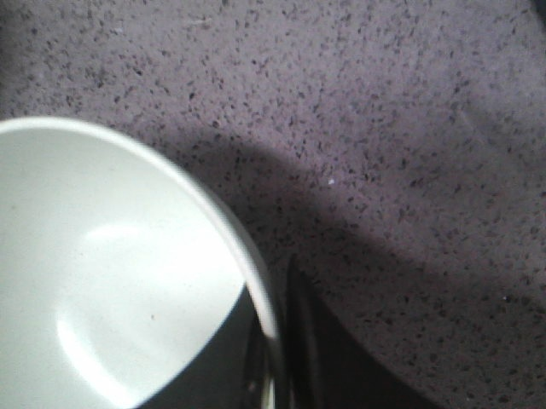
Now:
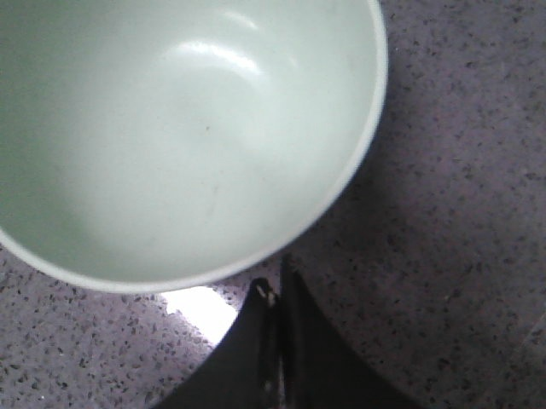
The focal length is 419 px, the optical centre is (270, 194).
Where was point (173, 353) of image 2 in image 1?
out of view
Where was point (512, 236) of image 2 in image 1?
[503, 370]
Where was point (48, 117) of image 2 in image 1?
out of view
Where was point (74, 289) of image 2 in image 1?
out of view
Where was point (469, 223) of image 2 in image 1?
[455, 365]
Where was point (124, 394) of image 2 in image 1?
out of view
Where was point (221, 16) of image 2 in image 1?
[135, 211]
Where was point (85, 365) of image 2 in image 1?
out of view
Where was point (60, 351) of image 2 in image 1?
out of view
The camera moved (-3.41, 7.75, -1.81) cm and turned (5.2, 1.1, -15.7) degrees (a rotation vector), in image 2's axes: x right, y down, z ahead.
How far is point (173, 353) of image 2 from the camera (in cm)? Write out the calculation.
Same point in image 1: out of view, so can't triangulate
Estimated depth ≈ 16.1 cm
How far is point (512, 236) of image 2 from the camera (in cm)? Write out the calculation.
Same point in image 1: (503, 370)
Lens distortion: small
With the camera's turn undone = (503, 370) rotated by (-5.2, -1.1, 15.7) degrees = (440, 473)
Shift in y = 473 − 236 = 237 px
Pixels from centre = 473 − 194 = 279 px
Depth = (focal length × move down − pixels from centre × move ahead) ÷ shift = (419 × 7.75 − 279 × (-1.81)) ÷ 237 = (3247.25 − (-504.99)) ÷ 237 = 3752.24 ÷ 237 = 15.8 cm
